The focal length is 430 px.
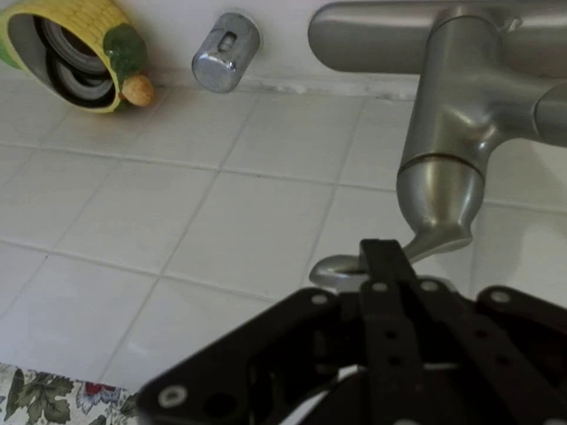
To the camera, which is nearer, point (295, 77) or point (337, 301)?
point (337, 301)

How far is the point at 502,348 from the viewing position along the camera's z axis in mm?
90

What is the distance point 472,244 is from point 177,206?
23.8cm

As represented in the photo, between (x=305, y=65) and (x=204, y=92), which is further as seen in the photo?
(x=204, y=92)

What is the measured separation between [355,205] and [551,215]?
0.138m

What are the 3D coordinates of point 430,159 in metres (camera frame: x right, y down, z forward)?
(0.083, -0.030, 0.240)

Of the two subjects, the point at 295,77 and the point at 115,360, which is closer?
the point at 115,360

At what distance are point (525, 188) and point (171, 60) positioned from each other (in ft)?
1.183

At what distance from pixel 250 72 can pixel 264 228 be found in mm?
182

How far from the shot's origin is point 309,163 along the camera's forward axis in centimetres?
37.4

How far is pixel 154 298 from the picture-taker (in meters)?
0.324

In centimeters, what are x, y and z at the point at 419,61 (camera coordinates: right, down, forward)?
(11.3, -12.5, 35.5)

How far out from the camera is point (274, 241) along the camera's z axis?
0.333 meters

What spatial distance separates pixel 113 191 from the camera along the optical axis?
403 millimetres

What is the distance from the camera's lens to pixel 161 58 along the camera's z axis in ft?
1.521

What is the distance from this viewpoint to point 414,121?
0.271 meters

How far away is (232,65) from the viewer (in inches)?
14.44

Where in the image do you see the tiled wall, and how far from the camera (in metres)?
(260, 224), 0.346 metres
